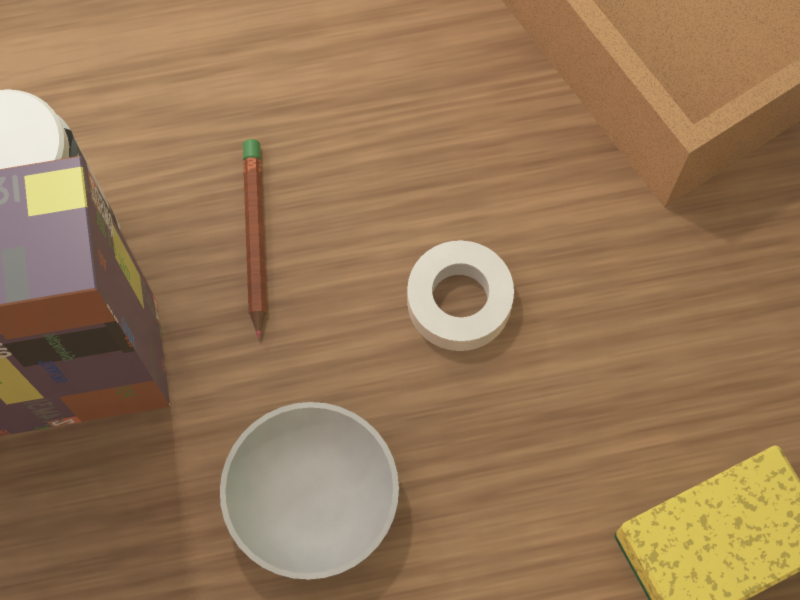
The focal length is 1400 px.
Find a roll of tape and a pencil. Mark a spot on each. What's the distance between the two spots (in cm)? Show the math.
Roll of tape: at (473, 267), depth ≈ 78.3 cm
Pencil: at (254, 233), depth ≈ 79.8 cm
Offset in the image plane ≈ 12.6 cm
Depth offset = 79.8 - 78.3 = 1.5 cm
Distance = sqrt(offset in the image plane^2 + depth offset^2) = sqrt(12.6^2 + 1.5^2) = 12.7 cm
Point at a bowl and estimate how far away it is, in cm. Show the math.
Pixel: (309, 490)
Edge pixels: (220, 490), (398, 490)
Span in pixels = 398 - 220 = 178 px
Actual span ≈ 9.3 cm
Depth = focal length * actual span / span in pixels = 1400 * 9.3 / 178 = 73.1 cm
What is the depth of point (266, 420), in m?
0.743
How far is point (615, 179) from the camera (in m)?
0.819
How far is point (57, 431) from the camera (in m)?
0.771
